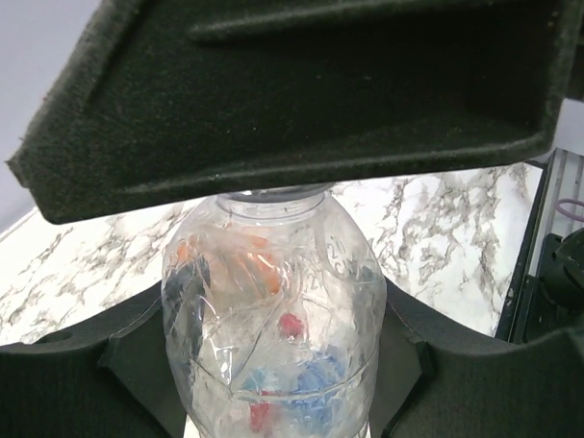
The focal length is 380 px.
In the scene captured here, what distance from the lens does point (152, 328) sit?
0.088 metres

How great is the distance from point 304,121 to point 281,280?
0.040 m

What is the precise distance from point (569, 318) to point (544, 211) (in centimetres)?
18.9

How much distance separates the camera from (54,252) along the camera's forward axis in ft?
1.903

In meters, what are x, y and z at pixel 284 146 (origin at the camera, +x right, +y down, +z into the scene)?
(-0.001, -0.012, 0.061)

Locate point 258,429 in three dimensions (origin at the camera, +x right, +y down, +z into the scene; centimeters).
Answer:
(-0.8, 5.1, 9.0)

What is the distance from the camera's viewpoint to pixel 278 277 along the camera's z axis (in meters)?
0.086

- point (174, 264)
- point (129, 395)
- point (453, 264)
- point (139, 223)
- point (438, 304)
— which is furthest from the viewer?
point (139, 223)

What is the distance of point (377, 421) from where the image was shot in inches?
3.94

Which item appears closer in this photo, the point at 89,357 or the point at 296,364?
the point at 89,357

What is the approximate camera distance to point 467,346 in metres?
0.066

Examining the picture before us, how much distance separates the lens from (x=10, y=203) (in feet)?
1.955

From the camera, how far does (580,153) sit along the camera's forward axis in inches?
26.98

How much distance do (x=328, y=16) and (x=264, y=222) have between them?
0.160 ft

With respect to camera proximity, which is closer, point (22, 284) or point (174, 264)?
point (174, 264)

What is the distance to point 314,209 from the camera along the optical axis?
92mm

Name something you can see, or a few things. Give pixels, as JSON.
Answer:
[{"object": "plain clear bottle", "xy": [275, 360]}]
